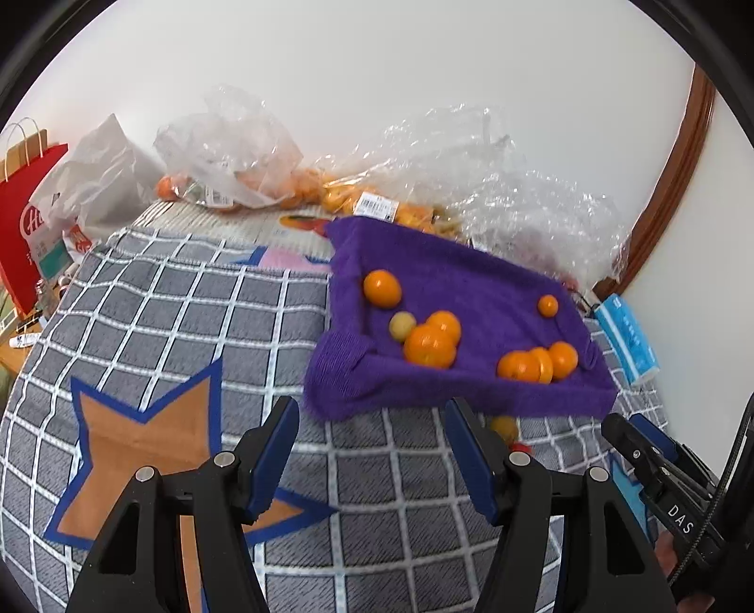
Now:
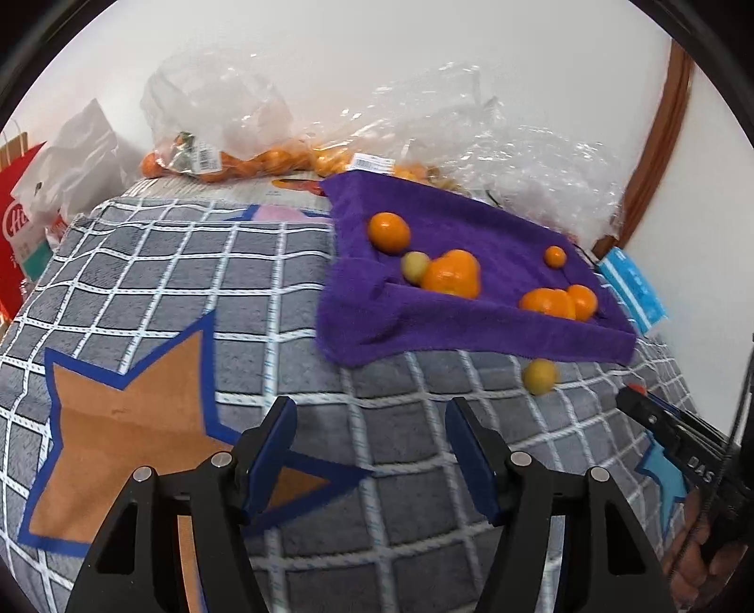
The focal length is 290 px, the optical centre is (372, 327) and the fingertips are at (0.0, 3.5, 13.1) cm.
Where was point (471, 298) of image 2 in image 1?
[443, 368]
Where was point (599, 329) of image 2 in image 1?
[572, 391]
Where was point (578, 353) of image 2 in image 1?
[550, 411]
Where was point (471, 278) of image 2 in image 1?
[448, 347]
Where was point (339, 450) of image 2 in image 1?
[315, 489]
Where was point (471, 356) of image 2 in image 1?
[441, 415]
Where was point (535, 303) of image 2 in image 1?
[509, 368]
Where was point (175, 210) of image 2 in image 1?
[187, 246]
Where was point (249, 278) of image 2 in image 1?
[253, 329]
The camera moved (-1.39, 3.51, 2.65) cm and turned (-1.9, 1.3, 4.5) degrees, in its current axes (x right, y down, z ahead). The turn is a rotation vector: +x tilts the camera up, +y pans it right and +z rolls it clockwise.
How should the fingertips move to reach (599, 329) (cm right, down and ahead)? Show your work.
Same point in image 1: (572, 391)
Lens distortion: too large to triangulate
Depth ≈ 20.3 cm
Right of the camera ≈ 20.6 cm
Down from the camera ≈ 0.2 cm
Offset = (right, down, depth) - fingertips = (20.6, 0.2, 20.3) - (0.0, 3.5, 13.1) = (20.6, -3.3, 7.2) cm
Between the fingers? no
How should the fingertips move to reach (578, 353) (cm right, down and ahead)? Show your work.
Same point in image 1: (550, 411)
Lens distortion: too large to triangulate
Depth ≈ 21.0 cm
Right of the camera ≈ 18.4 cm
Down from the camera ≈ 2.3 cm
Offset = (right, down, depth) - fingertips = (18.4, 2.3, 21.0) - (0.0, 3.5, 13.1) = (18.4, -1.2, 7.9) cm
Between the fingers? no
